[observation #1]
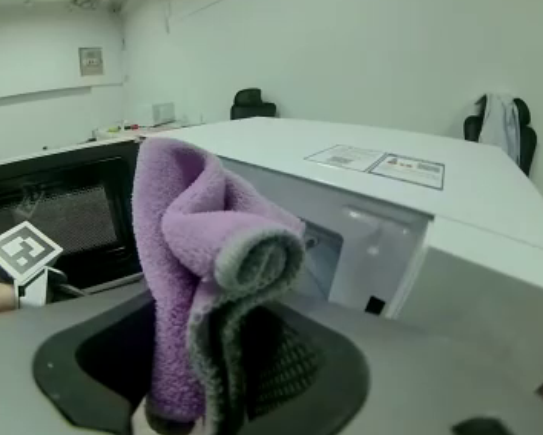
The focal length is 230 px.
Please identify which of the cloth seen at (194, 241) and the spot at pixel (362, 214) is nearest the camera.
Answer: cloth seen at (194, 241)
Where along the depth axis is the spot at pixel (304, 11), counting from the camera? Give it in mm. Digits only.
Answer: 1484
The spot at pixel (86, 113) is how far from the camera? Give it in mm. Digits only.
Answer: 3149
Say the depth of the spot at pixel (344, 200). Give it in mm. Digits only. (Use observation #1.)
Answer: 134
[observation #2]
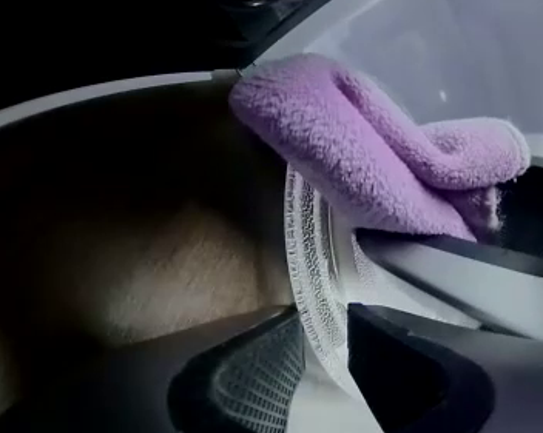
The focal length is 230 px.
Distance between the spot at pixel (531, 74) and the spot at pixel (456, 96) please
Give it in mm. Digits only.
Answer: 143
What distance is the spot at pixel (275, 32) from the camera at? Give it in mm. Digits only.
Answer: 98
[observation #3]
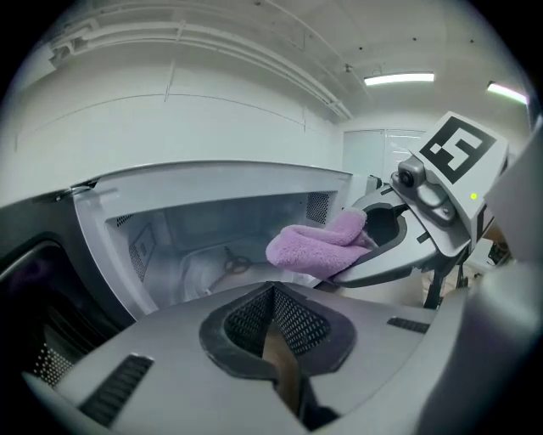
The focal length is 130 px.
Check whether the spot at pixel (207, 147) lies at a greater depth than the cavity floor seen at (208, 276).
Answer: yes
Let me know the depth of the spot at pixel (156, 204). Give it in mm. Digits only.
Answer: 74
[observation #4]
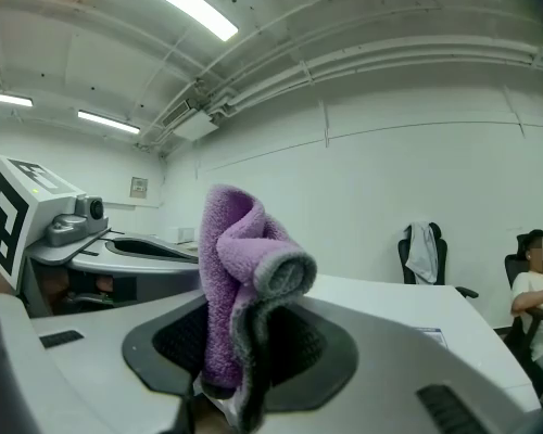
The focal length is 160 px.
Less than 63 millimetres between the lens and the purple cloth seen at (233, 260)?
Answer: no
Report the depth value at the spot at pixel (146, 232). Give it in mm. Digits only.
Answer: 3749
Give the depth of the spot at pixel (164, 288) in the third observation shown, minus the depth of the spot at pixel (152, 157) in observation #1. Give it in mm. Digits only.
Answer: 69
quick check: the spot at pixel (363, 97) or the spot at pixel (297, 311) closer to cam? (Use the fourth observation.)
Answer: spot at pixel (297, 311)
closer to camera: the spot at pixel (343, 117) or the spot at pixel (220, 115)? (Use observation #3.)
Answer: spot at pixel (220, 115)
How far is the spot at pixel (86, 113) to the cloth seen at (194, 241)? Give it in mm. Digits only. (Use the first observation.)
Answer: 4963
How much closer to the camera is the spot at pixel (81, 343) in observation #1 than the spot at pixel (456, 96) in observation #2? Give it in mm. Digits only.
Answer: 223
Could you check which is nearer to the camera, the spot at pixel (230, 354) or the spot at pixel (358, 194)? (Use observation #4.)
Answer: spot at pixel (230, 354)
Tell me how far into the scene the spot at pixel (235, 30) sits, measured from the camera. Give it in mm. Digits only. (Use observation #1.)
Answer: 1866
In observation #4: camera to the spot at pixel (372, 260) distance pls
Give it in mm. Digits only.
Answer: 1540
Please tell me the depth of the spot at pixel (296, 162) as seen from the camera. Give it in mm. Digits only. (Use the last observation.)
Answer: 2062
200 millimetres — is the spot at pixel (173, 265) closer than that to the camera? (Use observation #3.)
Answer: no
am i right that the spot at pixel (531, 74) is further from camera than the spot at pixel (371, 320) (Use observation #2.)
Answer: yes
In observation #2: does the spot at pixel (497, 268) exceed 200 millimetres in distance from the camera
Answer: no
